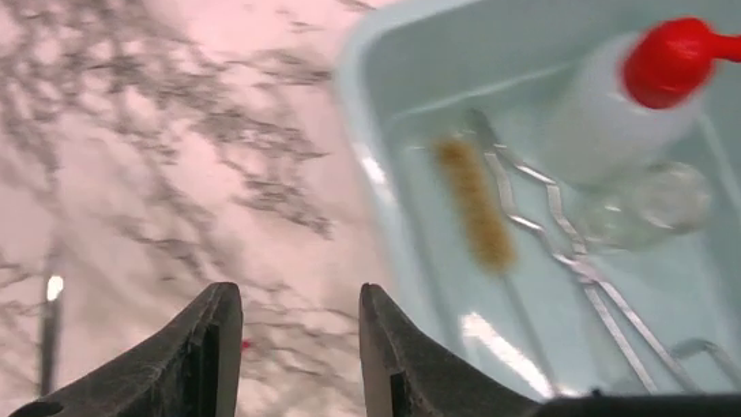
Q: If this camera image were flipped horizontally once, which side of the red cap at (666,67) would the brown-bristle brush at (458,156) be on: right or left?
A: right
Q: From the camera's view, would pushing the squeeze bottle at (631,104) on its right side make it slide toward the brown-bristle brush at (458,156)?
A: yes
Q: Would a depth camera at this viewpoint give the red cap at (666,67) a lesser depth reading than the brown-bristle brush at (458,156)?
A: yes
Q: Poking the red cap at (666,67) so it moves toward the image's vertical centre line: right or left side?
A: right
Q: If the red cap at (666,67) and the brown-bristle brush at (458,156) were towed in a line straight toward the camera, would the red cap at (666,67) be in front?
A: yes
